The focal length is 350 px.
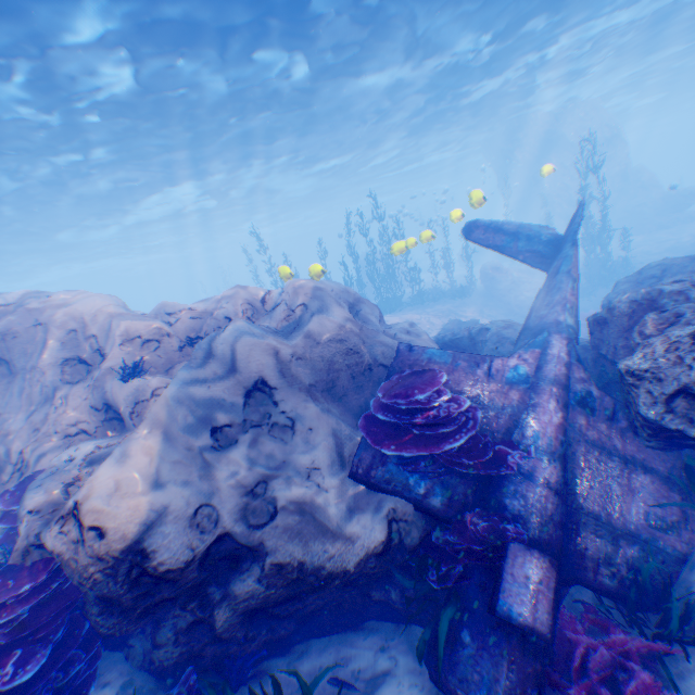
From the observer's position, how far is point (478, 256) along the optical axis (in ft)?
125

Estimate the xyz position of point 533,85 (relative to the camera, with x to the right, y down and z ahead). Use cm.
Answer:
(1326, -1868, 2475)

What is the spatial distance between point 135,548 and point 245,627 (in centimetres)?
187

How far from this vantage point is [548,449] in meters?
5.02

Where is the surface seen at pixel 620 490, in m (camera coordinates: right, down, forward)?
(3.89, 2.04, 4.95)

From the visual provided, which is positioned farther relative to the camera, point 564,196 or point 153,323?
point 564,196

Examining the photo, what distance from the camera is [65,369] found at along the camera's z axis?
291 inches

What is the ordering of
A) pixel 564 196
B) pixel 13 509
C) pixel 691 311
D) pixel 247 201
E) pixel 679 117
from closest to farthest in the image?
pixel 691 311 < pixel 13 509 < pixel 564 196 < pixel 247 201 < pixel 679 117

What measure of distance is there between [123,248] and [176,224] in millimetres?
10529

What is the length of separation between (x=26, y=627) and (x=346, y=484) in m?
4.13

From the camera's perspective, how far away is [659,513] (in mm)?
4852

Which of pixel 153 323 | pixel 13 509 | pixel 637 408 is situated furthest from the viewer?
pixel 153 323

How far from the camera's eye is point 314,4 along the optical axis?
11.8 m

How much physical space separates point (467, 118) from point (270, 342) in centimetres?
3094

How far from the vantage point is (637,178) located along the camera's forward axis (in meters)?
32.0

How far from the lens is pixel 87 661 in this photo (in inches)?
178

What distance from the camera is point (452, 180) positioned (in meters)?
59.7

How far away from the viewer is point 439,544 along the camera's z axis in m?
4.85

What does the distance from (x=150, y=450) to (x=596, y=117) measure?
43683mm

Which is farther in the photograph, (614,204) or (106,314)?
(614,204)

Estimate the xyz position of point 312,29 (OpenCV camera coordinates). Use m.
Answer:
(-1.32, -11.88, 13.00)

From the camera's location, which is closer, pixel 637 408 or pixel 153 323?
pixel 637 408

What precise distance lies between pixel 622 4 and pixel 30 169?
101 ft
